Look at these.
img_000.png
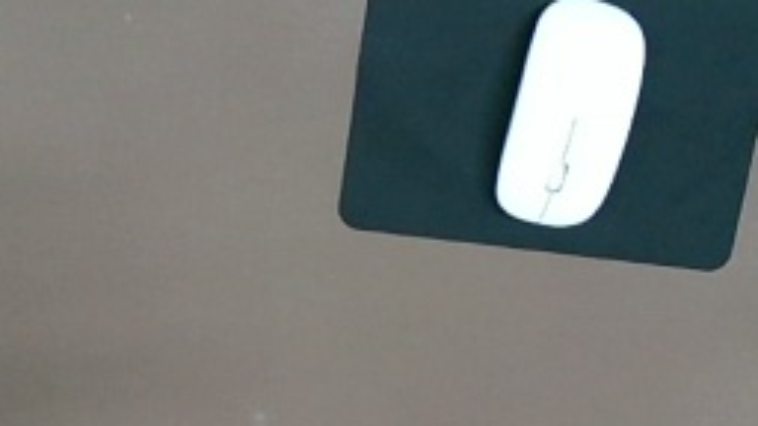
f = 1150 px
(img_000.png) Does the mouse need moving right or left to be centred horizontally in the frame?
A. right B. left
B
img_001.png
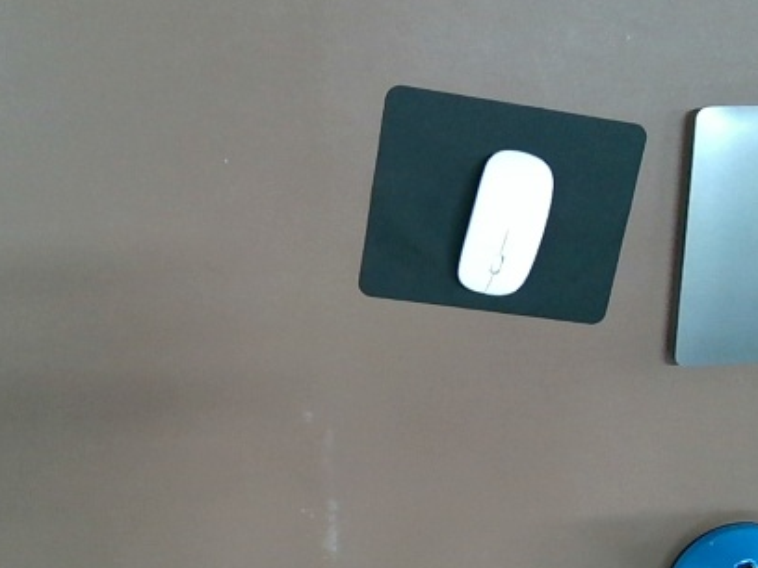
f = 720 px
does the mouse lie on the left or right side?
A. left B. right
B
